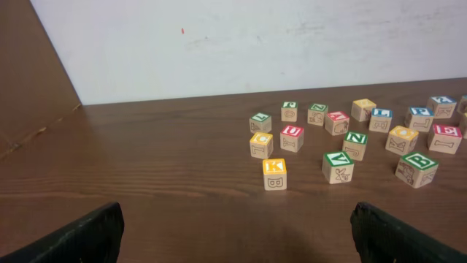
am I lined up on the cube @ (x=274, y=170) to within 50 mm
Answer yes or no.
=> No
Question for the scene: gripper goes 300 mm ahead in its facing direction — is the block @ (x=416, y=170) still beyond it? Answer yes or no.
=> No
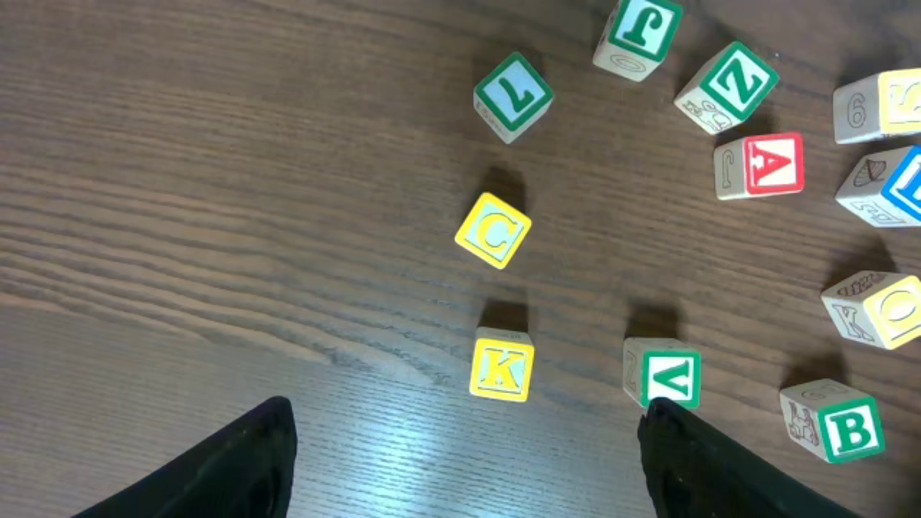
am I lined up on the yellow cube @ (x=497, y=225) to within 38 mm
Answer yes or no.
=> Yes
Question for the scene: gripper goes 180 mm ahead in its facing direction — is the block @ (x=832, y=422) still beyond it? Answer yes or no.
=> No
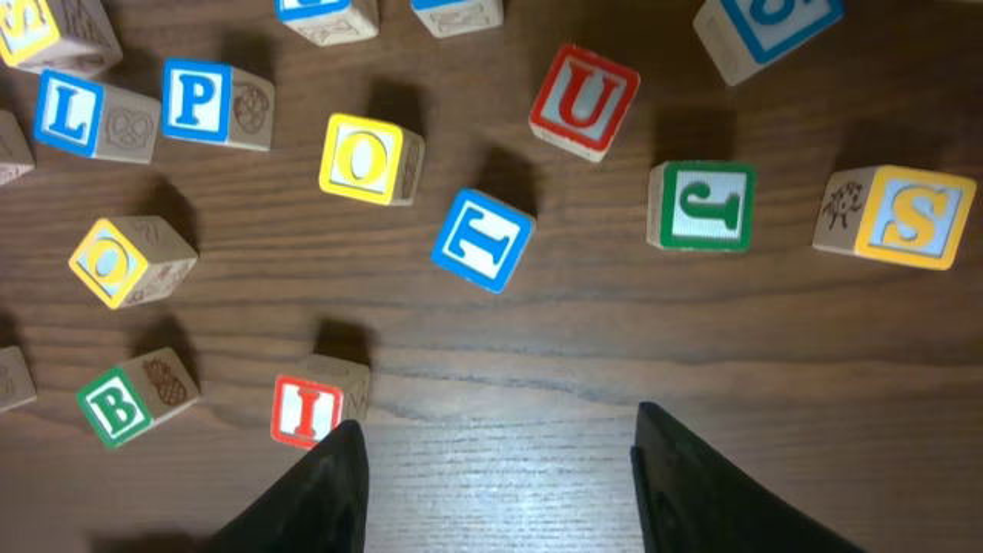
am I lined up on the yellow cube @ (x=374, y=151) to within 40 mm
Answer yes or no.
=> No
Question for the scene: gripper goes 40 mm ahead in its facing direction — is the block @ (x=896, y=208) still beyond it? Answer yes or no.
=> Yes
